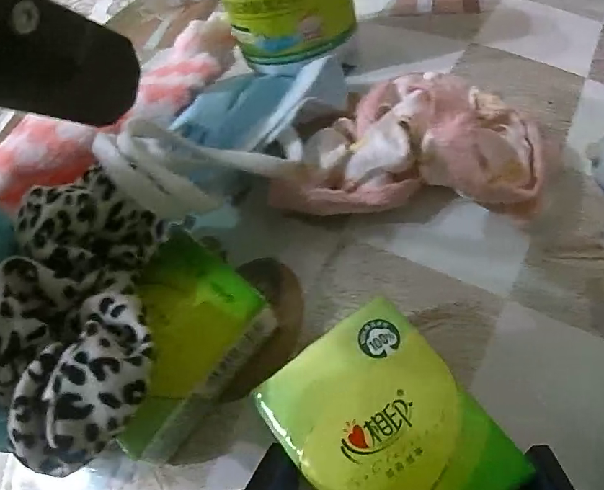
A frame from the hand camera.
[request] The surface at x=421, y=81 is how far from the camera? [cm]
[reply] 15.9 centimeters
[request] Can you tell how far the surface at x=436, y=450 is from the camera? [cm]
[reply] 9.1 centimeters
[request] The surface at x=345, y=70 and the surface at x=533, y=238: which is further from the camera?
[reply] the surface at x=345, y=70
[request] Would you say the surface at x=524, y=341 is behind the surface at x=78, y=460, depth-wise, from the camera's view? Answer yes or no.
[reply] yes
